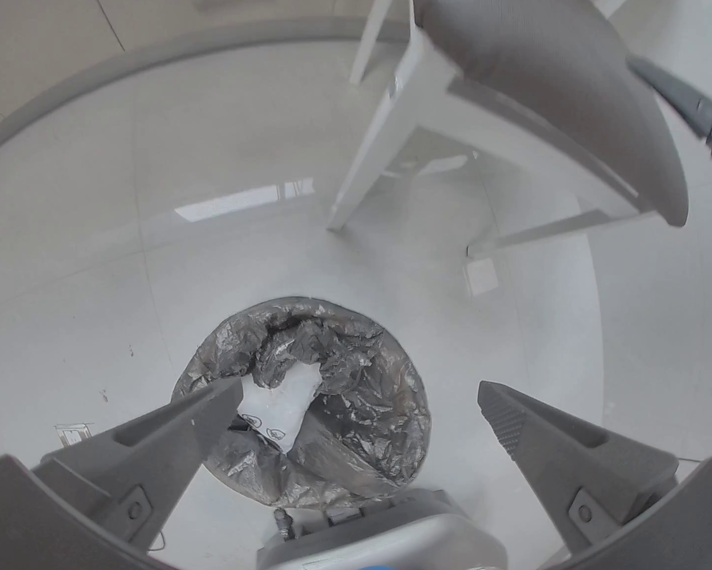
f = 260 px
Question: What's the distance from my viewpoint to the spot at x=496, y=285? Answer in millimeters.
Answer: Depth: 603 millimeters.

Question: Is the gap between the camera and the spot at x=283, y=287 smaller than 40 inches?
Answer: yes

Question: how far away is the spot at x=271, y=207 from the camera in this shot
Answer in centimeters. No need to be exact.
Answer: About 47 centimeters.

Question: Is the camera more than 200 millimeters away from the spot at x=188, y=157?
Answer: yes

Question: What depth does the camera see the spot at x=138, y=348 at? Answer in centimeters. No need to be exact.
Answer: I'd say 40 centimeters.

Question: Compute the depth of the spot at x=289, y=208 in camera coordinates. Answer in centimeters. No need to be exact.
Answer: Roughly 48 centimeters.

